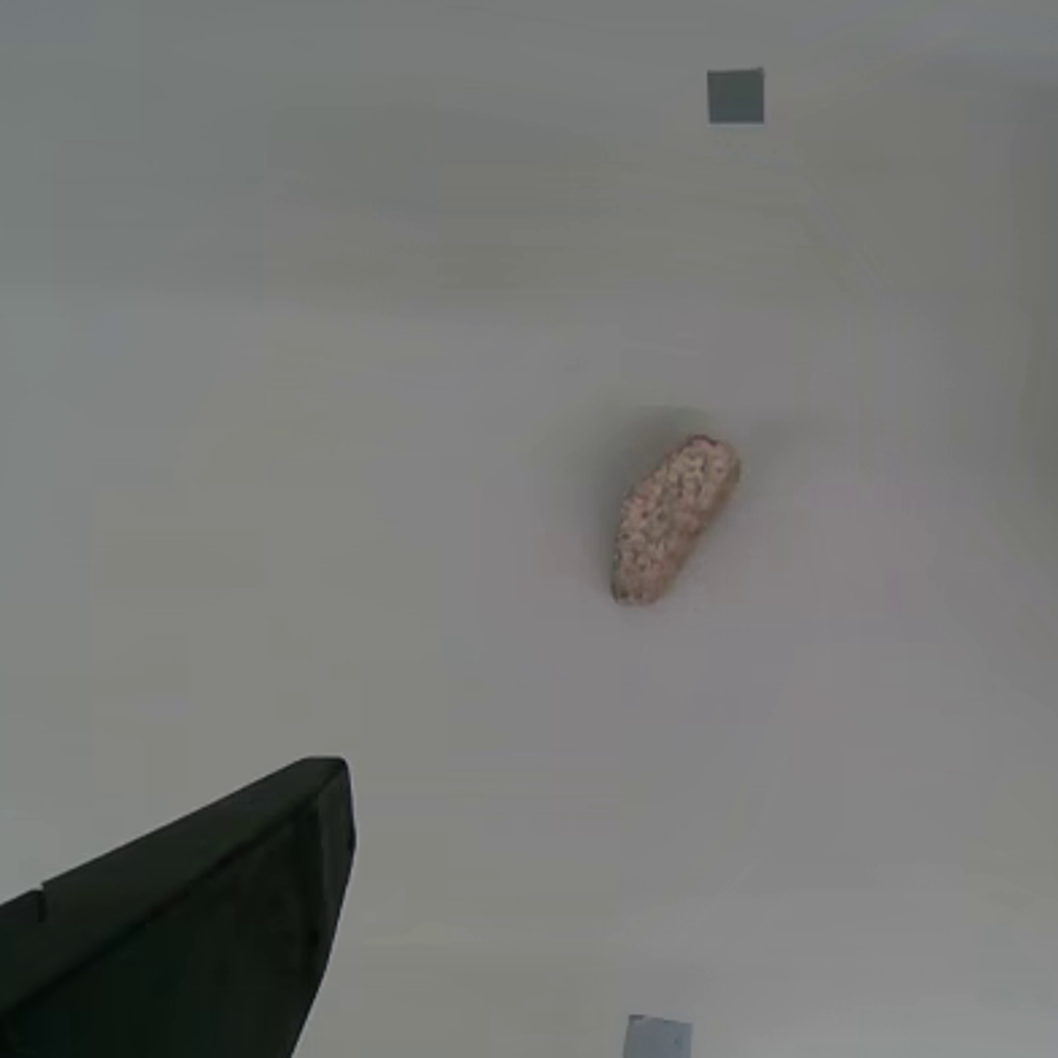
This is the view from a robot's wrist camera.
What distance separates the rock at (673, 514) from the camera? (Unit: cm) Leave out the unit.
38.3
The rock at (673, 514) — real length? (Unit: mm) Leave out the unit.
66
